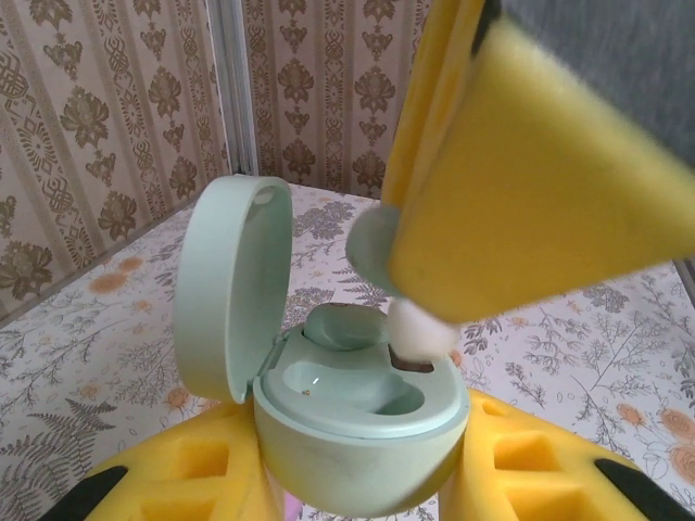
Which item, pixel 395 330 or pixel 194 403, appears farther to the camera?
pixel 194 403

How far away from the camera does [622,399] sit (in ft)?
1.26

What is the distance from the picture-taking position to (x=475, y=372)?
0.41m

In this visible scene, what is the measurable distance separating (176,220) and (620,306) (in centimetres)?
60.4

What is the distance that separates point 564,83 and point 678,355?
0.52m

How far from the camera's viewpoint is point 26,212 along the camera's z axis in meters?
0.48

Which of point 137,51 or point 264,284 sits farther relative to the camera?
point 137,51

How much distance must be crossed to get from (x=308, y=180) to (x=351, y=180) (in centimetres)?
8.9

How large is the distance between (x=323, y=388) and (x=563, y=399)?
376 mm

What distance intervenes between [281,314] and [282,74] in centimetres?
70.1

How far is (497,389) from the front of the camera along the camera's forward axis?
391 mm

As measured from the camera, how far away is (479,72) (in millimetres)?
42

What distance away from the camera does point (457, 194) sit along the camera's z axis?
0.166 feet

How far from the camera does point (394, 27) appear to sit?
2.022 feet

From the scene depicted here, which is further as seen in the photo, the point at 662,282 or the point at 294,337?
the point at 662,282

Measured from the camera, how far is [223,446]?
0.221 feet

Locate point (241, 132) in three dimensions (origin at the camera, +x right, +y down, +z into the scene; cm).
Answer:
(-20.4, -23.8, 78.4)

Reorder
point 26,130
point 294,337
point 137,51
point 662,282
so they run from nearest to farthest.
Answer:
point 294,337
point 26,130
point 662,282
point 137,51

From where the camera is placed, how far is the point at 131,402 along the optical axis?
369 millimetres

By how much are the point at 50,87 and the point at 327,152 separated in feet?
1.37

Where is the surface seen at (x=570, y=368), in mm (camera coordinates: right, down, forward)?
(216, 106, 413)

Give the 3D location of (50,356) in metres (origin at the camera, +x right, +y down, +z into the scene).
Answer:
(-0.294, 0.093, 0.409)

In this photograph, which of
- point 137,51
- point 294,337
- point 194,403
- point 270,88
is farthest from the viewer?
point 270,88
